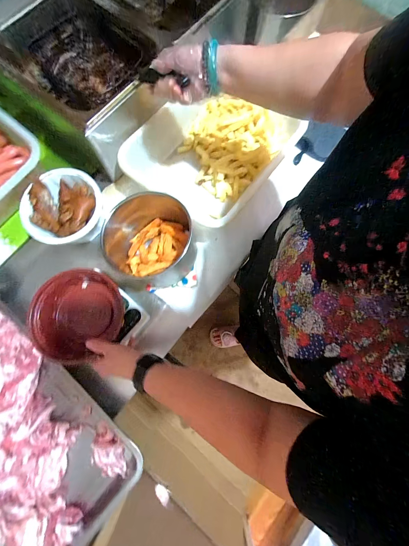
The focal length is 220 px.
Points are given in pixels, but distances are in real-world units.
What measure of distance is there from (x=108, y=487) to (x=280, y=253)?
1.857 feet

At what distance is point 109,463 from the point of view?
1.376 feet

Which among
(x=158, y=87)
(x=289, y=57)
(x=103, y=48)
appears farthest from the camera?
(x=103, y=48)

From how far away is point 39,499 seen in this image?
40.4 centimetres

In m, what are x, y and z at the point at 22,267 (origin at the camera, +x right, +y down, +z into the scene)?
(-0.442, -0.012, 0.543)

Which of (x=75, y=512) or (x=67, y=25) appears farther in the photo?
(x=67, y=25)

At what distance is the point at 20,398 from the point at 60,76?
0.739 metres

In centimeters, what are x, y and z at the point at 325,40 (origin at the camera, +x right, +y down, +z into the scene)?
(15.5, -29.8, 28.6)

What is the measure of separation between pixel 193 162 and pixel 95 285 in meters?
0.398

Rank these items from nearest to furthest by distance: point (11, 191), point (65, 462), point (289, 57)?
point (289, 57) < point (65, 462) < point (11, 191)

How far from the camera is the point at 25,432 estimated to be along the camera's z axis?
0.420 meters

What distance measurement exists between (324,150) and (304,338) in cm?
58.4

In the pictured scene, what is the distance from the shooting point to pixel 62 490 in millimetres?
423

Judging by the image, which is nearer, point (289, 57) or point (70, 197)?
point (289, 57)

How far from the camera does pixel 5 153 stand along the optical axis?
533 mm

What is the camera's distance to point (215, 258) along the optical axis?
0.547m

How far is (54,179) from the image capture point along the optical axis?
1.613 ft

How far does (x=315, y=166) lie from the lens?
61.0 cm

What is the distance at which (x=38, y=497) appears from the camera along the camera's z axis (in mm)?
404

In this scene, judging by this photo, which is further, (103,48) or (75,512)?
(103,48)

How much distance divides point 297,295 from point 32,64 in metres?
0.769

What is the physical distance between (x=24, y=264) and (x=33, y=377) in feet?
0.876

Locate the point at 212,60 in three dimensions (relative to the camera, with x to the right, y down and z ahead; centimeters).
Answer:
(1.2, -32.6, 34.5)
